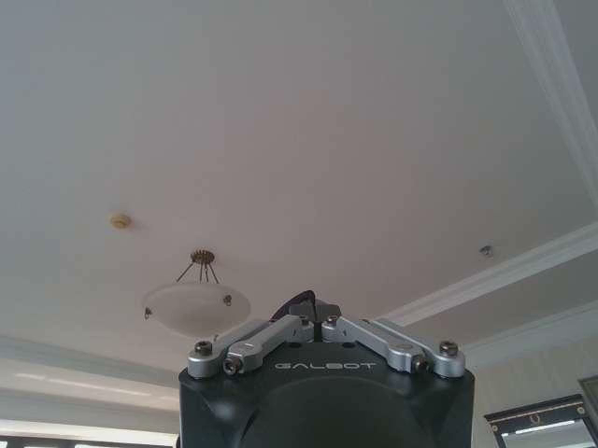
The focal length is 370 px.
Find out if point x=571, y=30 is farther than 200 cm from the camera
no
